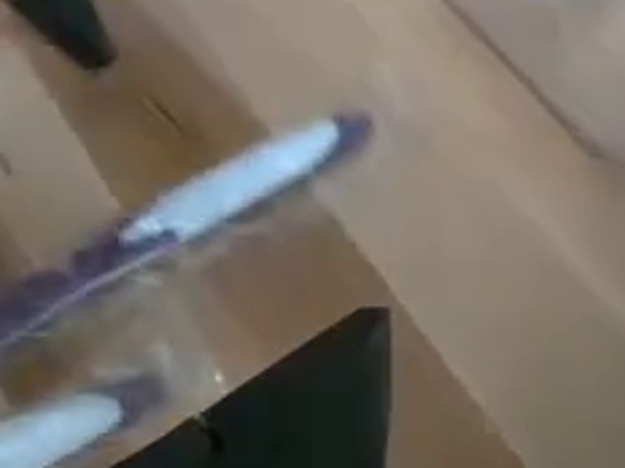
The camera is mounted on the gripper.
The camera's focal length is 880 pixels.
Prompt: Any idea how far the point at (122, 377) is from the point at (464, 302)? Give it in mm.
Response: 83 millimetres.

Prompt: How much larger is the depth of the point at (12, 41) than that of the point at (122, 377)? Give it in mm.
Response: 44 millimetres.

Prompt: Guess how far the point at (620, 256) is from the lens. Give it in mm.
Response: 223 millimetres.

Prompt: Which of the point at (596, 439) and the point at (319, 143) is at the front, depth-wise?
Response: The point at (596, 439).

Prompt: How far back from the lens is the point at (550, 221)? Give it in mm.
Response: 229 millimetres.

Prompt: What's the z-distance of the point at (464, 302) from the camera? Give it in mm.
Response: 221 millimetres.

